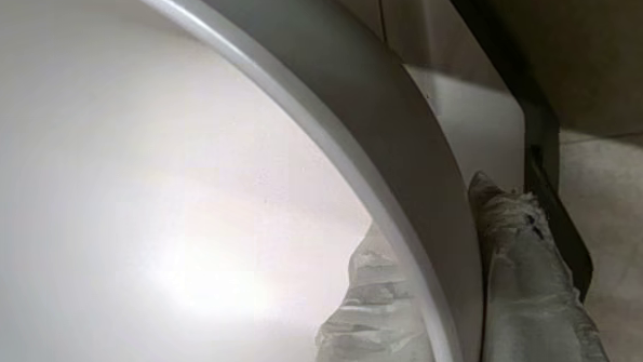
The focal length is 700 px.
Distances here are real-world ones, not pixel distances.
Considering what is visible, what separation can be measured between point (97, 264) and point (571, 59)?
56.3cm

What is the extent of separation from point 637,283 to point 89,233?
2.093 ft

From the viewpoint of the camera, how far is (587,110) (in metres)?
0.659

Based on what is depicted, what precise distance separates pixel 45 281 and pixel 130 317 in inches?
0.93

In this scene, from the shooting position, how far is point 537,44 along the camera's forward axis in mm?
662

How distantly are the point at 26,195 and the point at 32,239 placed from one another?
0.040 ft

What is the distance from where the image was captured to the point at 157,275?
0.198 meters

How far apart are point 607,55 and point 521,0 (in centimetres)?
9.6

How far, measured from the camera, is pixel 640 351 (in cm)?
70.9

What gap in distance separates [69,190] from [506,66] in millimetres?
360

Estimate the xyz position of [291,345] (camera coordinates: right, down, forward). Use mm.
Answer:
(-8, 46, 192)

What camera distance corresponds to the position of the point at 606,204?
2.225ft

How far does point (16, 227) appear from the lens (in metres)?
0.186

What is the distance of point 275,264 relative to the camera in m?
0.193

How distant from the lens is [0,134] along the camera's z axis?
0.575ft

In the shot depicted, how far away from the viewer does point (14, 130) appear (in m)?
0.176

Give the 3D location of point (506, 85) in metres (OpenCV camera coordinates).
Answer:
(0.127, -0.065, 0.470)

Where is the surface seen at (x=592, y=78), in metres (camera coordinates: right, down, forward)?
(0.259, -0.098, 0.647)
